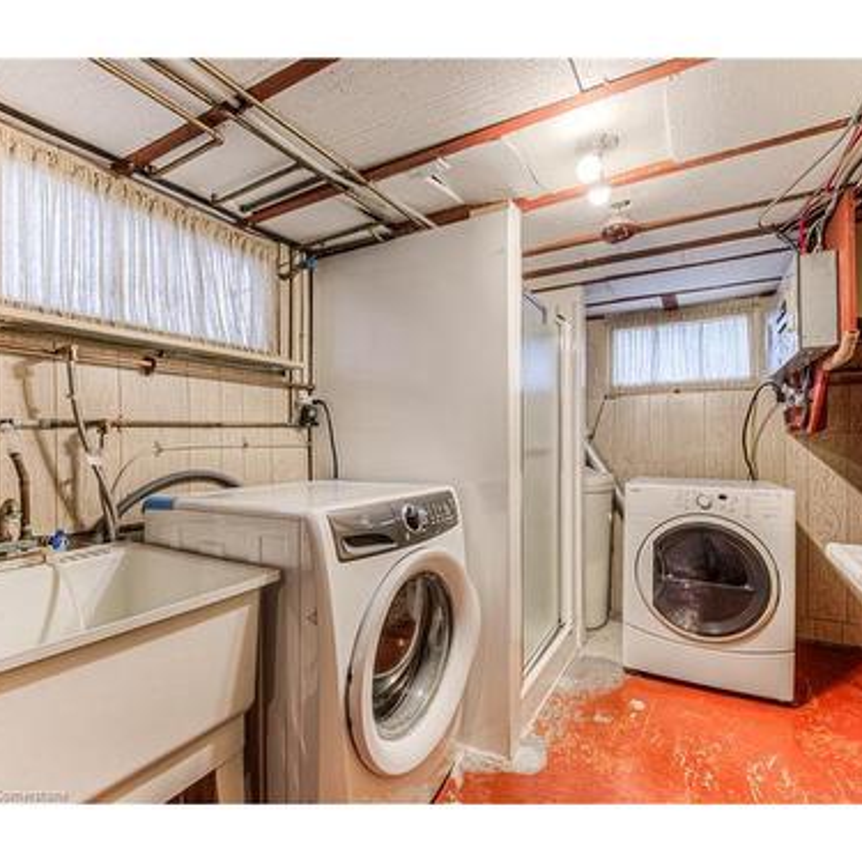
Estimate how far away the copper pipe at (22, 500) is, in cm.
110.3
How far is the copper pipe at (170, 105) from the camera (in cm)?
105.5
